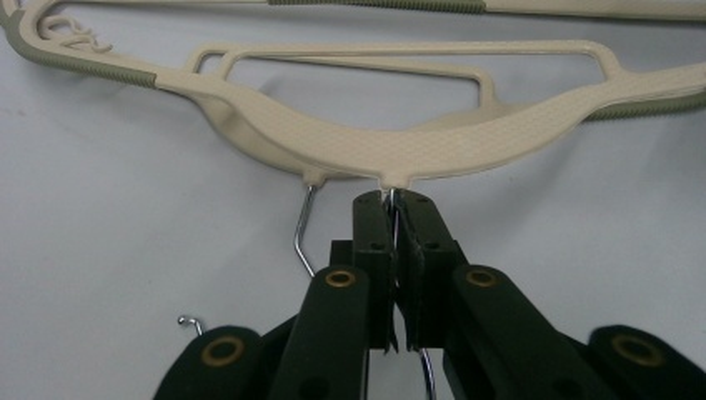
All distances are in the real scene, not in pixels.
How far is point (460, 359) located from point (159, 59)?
0.20 metres

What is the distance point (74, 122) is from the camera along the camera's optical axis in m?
0.17

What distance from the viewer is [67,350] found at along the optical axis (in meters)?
0.13

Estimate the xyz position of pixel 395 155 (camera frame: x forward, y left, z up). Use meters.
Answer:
(0.093, -0.011, 0.011)

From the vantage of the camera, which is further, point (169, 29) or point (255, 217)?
point (169, 29)

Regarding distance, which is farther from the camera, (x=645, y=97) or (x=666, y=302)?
(x=666, y=302)

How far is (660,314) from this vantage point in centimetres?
13.3

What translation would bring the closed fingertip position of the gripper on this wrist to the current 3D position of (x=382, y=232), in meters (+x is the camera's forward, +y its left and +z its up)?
(-0.028, 0.003, 0.000)

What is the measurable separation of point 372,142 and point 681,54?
0.648 feet

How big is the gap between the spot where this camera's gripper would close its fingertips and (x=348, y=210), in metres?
0.04

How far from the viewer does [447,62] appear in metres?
0.18

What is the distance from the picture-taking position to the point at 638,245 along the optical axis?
0.472 ft

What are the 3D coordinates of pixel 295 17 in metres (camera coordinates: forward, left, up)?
(0.201, 0.032, 0.102)

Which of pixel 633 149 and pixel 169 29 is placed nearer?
pixel 633 149

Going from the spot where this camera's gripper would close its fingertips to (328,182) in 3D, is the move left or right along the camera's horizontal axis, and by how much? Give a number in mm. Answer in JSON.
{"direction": "left", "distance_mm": 20}

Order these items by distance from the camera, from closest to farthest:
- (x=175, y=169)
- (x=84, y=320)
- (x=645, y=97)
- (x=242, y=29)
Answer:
(x=645, y=97) → (x=84, y=320) → (x=175, y=169) → (x=242, y=29)

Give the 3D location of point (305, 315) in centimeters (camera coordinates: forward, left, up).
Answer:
(6.3, 0.8, -2.0)

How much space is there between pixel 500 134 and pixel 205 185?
0.12 metres

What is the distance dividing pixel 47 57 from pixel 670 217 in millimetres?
298

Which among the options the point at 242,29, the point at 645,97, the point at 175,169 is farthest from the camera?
the point at 242,29

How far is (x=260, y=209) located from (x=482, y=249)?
9.2cm

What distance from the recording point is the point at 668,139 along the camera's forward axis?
165mm

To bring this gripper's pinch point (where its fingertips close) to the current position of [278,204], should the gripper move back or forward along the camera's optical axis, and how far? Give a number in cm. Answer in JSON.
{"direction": "forward", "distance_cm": 4.0}

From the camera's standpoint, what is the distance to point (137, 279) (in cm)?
14.1

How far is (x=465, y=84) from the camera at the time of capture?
179 millimetres

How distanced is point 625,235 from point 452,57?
11.4 cm

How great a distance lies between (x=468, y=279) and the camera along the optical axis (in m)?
0.07
